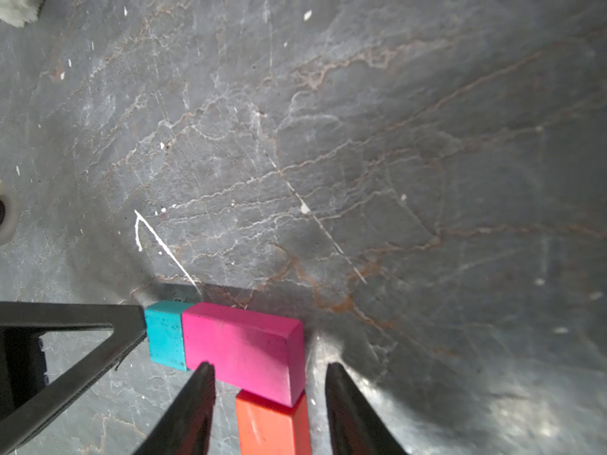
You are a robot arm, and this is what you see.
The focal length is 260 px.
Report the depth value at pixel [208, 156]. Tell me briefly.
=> Pixel [208, 156] sits about 0.126 m away.
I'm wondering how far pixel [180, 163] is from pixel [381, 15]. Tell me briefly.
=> 0.109 m or so.
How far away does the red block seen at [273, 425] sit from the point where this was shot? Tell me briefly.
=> I'd estimate 0.104 m.
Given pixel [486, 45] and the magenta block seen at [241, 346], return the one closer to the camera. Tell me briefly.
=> Pixel [486, 45], by the look of it.
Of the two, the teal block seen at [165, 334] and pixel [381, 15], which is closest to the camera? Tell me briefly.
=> That would be pixel [381, 15].
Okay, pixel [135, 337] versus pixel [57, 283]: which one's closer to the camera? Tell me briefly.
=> Pixel [135, 337] is nearer the lens.
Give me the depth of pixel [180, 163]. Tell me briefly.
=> 0.134 m, roughly.
